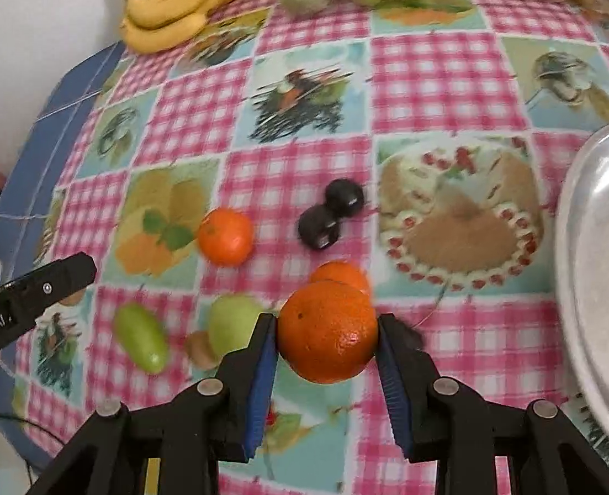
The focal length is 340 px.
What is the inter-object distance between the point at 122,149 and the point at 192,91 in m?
0.10

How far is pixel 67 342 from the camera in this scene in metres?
0.27

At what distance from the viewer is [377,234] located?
0.691 ft

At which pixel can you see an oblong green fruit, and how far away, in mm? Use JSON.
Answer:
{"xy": [141, 336], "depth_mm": 205}

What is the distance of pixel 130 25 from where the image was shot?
37.9 centimetres

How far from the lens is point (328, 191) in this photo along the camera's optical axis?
0.685 ft

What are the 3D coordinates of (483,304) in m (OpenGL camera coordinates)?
(0.103, -0.034, -0.175)

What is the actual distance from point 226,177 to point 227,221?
6.8 centimetres

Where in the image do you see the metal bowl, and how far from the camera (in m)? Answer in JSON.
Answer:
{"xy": [595, 331], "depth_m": 0.142}

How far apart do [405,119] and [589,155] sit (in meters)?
0.14

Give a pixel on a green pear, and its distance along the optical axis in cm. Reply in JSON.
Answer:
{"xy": [233, 324], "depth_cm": 18.3}

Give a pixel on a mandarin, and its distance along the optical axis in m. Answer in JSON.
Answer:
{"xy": [226, 236], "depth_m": 0.209}

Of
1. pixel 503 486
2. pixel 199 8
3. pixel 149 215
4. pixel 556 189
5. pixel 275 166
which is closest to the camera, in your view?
pixel 503 486

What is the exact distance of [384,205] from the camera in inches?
8.48

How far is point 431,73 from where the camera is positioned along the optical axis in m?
0.24

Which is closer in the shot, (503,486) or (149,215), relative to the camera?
(503,486)

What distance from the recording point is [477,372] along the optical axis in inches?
6.42

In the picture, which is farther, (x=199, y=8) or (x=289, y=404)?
(x=199, y=8)

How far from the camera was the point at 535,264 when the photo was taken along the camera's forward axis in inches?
6.72

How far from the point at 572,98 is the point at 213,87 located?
0.34 meters

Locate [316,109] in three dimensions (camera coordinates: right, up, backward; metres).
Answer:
(0.009, 0.113, -0.262)
